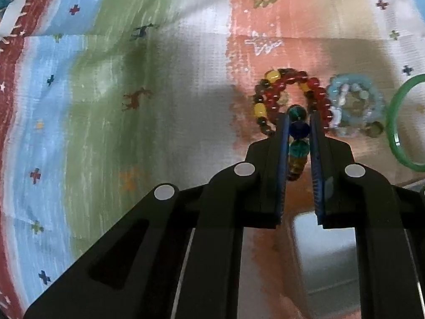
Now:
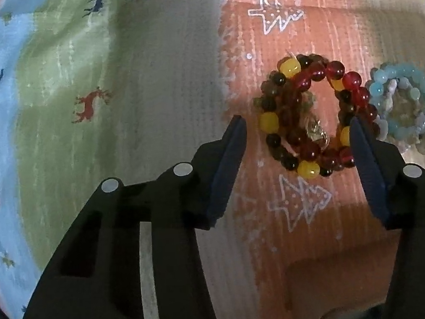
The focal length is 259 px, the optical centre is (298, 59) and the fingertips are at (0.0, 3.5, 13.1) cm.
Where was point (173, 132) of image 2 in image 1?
[196, 118]
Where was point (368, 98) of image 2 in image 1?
[325, 94]
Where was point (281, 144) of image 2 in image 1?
[266, 123]
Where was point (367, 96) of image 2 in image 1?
[325, 93]
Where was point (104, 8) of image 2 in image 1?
[147, 35]
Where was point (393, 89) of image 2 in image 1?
[345, 90]
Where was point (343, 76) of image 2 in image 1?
[308, 80]
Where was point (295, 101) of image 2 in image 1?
[276, 97]
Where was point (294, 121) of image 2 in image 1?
[276, 109]
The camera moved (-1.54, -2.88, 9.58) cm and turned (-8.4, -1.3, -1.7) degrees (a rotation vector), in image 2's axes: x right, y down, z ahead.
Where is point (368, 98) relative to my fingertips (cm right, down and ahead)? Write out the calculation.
In image 1: (325, 94)
Lens distortion: small
With the camera's turn undone = (325, 94) rotated by (8.4, 1.3, 1.7) degrees = (330, 57)
Parallax in y = 57 - 98 = -41 px
Pixels from centre = 57 - 59 = -2 px
Depth = (focal length * move down - pixels from centre * move ahead) / parallax = (259 * (-2.88) - (-2) * 9.58) / (-41) = (-745.92 - (-19.16)) / (-41) = -726.76 / (-41) = 17.7 cm
Right of the camera ≈ 4.9 cm
Down from the camera ≈ 2.8 cm
From the fingertips = (right, down, depth) - fingertips = (4.9, 2.8, 17.7) - (0.0, 3.5, 13.1) = (4.9, -0.7, 4.6) cm
Between the fingers? no
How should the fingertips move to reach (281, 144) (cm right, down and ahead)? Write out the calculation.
In image 1: (266, 123)
Lens distortion: small
With the camera's turn undone = (266, 123) rotated by (8.4, 1.3, 1.7) degrees = (271, 83)
Parallax in y = 83 - 144 = -61 px
Pixels from centre = 83 - 59 = 24 px
Depth = (focal length * move down - pixels from centre * move ahead) / parallax = (259 * (-2.88) - 24 * 9.58) / (-61) = (-745.92 - 229.92) / (-61) = -975.84 / (-61) = 16.0 cm
Right of the camera ≈ -1.1 cm
Down from the camera ≈ 5.5 cm
From the fingertips = (right, down, depth) - fingertips = (-1.1, 5.5, 16.0) - (0.0, 3.5, 13.1) = (-1.1, 2.0, 2.9) cm
Between the fingers? no
